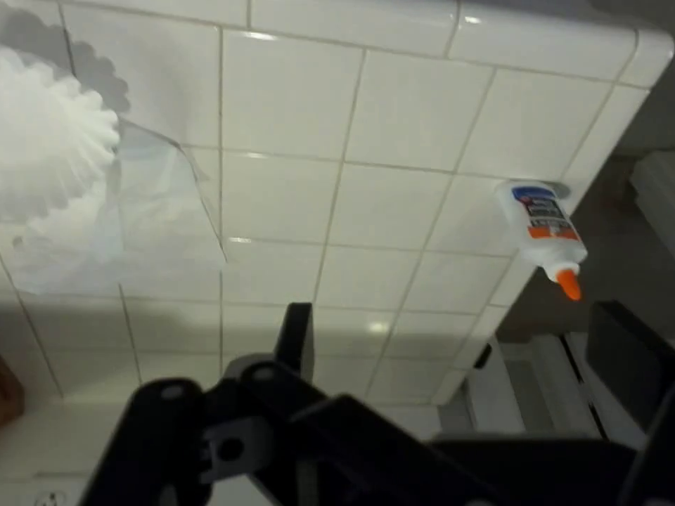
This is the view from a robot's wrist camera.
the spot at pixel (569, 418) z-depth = 2299 millimetres
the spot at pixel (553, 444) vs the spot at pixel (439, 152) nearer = the spot at pixel (553, 444)
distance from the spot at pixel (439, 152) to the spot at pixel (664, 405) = 432 millimetres
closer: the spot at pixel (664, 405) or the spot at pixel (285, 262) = the spot at pixel (664, 405)
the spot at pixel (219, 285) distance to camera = 626 millimetres
